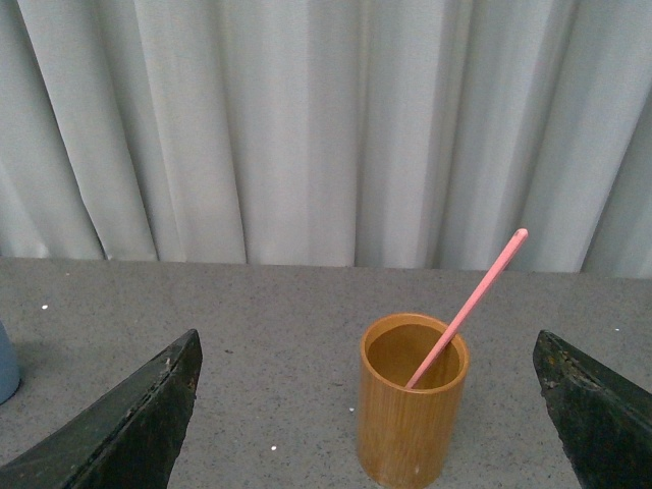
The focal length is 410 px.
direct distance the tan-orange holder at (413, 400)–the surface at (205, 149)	41.3 centimetres.
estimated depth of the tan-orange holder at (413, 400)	28.2 centimetres.
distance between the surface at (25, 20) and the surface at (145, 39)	13.7 centimetres.
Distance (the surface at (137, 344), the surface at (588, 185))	63.0 centimetres.
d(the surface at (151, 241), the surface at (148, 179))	10.3 centimetres.
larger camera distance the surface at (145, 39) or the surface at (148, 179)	The surface at (148, 179).
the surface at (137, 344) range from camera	49.1 centimetres.
